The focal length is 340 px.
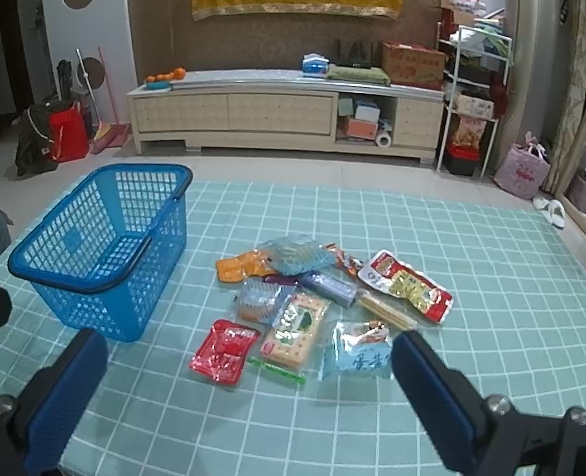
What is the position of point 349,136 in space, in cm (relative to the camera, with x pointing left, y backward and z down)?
(-31.0, -175.4, -53.6)

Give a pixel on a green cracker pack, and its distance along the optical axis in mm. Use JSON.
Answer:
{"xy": [294, 328], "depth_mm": 394}

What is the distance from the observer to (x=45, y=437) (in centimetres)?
5.6

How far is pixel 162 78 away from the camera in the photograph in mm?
1624

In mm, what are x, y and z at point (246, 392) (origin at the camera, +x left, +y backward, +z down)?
(46, -339, 166)

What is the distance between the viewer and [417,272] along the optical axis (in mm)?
486

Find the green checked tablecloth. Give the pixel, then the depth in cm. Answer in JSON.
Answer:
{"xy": [303, 440], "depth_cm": 29.8}

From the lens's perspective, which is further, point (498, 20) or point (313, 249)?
point (498, 20)

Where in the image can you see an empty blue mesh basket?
[113,245]

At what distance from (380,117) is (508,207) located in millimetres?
831

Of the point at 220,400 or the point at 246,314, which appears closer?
the point at 220,400

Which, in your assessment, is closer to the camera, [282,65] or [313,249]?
[313,249]

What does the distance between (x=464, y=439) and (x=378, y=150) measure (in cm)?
181.9

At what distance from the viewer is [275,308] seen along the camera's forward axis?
16.14 inches

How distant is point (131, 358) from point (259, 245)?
261 mm

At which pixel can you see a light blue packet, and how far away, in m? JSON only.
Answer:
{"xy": [361, 354], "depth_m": 0.343}

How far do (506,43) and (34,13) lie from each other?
3.82 metres

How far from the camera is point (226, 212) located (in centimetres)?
60.5

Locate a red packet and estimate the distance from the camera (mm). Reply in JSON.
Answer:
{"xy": [225, 351], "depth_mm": 374}

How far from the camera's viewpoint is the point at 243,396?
0.33 metres

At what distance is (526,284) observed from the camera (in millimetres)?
478

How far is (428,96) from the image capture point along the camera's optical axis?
1.56 m
